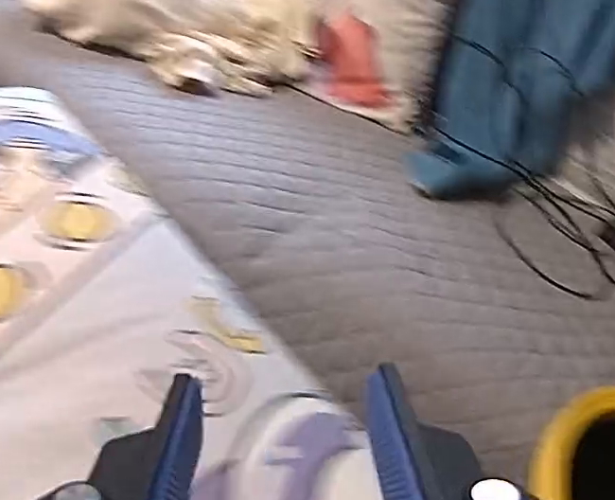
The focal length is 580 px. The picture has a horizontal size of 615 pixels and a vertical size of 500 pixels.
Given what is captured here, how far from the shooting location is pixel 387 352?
1.916 ft

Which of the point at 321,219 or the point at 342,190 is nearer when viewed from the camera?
the point at 321,219

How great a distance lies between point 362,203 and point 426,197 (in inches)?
4.47

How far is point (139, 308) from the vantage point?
0.345 meters

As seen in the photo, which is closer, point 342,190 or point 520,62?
point 342,190

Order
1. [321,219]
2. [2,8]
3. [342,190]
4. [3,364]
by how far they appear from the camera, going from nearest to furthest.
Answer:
1. [3,364]
2. [321,219]
3. [342,190]
4. [2,8]

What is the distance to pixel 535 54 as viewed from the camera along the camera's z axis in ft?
2.959

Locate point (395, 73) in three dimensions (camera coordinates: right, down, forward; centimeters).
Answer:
(15.3, -30.1, 95.6)

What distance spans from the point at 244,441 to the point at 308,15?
854 mm

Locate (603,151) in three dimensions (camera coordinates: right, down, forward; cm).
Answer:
(52.1, -17.0, 92.1)

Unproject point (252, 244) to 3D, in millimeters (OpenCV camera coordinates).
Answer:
(-62, -6, 654)

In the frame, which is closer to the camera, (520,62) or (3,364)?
(3,364)

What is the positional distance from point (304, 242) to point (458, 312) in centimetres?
18.9

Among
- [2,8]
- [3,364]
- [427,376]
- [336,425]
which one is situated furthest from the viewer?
[2,8]

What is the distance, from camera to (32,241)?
36.4cm

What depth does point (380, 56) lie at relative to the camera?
951 millimetres

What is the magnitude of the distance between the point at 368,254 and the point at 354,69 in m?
0.435

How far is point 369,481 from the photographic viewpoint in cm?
29.4

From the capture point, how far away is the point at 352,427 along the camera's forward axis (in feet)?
1.118

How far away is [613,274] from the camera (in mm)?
787

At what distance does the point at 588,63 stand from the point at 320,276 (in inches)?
23.69

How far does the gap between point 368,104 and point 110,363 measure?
765 millimetres

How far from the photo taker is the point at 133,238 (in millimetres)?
398
